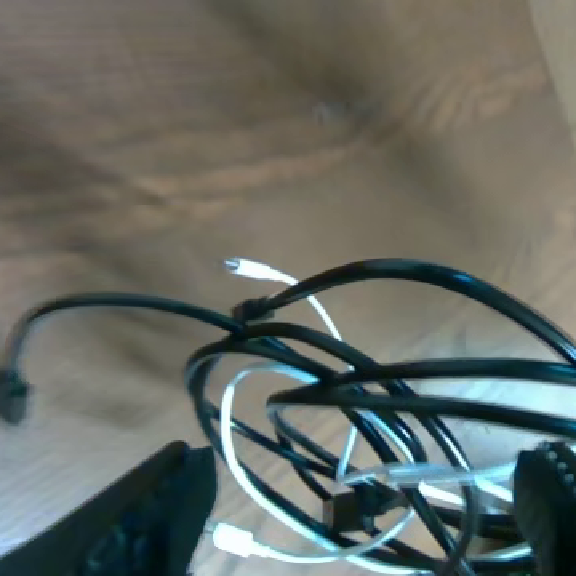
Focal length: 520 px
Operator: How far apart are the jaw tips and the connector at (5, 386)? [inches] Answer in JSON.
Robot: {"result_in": 8.4}
